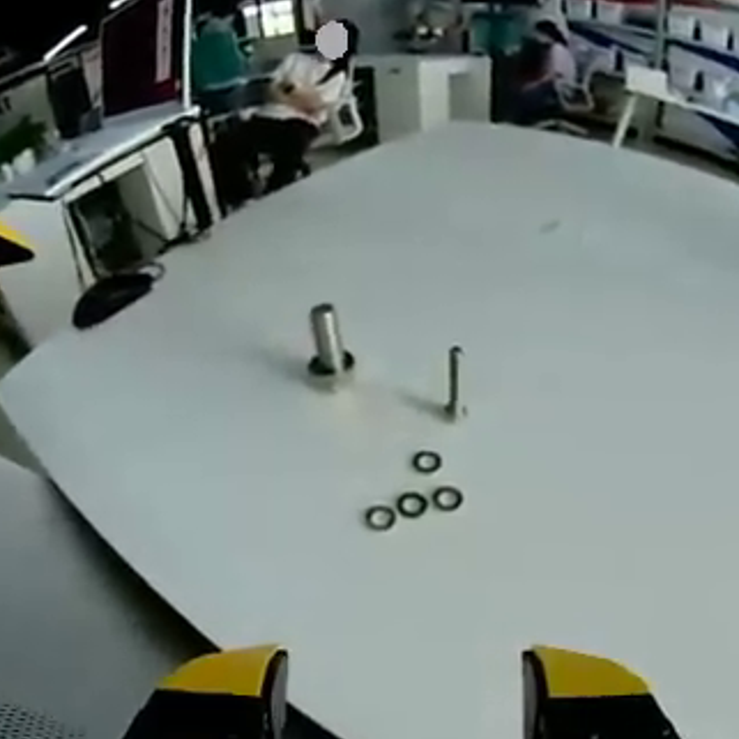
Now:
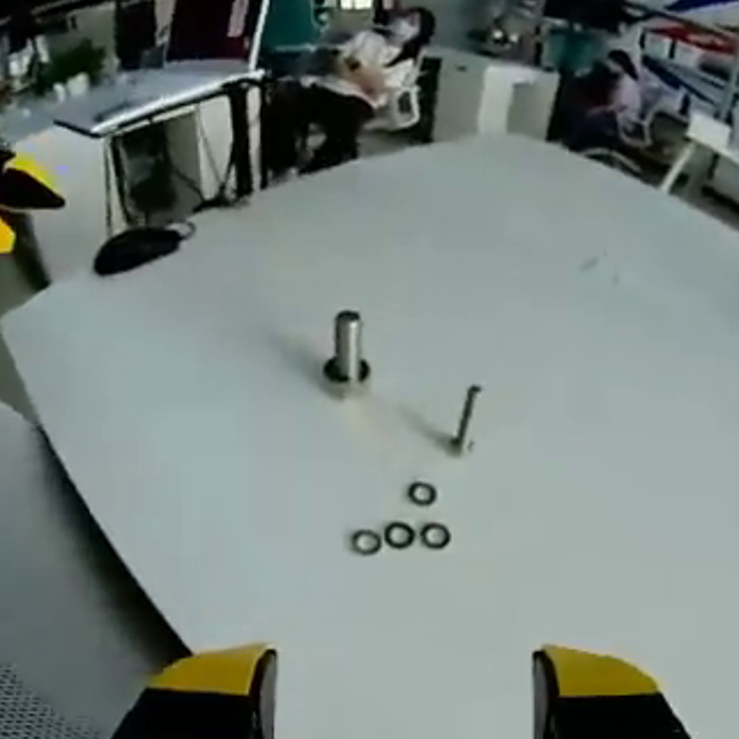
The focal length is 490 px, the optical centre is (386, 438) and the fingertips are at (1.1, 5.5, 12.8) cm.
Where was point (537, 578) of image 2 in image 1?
[553, 523]
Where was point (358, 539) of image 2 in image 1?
[371, 516]
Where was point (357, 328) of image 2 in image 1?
[333, 318]
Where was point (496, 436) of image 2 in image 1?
[489, 399]
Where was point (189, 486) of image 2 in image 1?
[198, 501]
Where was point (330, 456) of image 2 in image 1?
[329, 446]
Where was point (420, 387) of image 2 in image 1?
[406, 365]
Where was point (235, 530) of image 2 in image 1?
[248, 531]
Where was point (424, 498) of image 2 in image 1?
[429, 465]
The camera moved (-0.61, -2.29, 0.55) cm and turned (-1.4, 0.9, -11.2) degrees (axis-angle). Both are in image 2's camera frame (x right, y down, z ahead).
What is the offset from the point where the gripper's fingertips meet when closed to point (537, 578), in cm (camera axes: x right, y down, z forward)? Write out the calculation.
In image 1: (553, 523)
Lens distortion: too large to triangulate
Estimated depth: about 27.7 cm
Right of the camera: about 9.1 cm
Down from the camera: about 8.5 cm
From the fingertips = (right, down, depth) - fingertips = (9.1, 8.5, 27.7) - (1.1, 5.5, 12.8) = (8.0, 3.0, 14.9) cm
Is that point where the fingertips would close? no
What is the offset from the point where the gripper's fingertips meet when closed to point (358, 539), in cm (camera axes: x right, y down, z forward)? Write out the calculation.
In image 1: (371, 516)
Lens distortion: small
With the camera's turn undone = (371, 516) rotated by (1.4, -0.9, 11.2) degrees = (350, 499)
Parallax in y = 499 - 539 = -40 px
Pixels from centre = 499 - 438 = 61 px
Depth = (focal length * move down - pixels from centre * move ahead) / parallax = (490 * (-2.29) - 61 * 0.55) / (-40) = (-1122.1 - 33.55) / (-40) = -1155.65 / (-40) = 28.9 cm
Right of the camera: about -1.7 cm
Down from the camera: about 6.1 cm
From the fingertips = (right, down, depth) - fingertips = (-1.7, 6.1, 28.9) - (1.1, 5.5, 12.8) = (-2.8, 0.6, 16.1) cm
Is that point where the fingertips would close? no
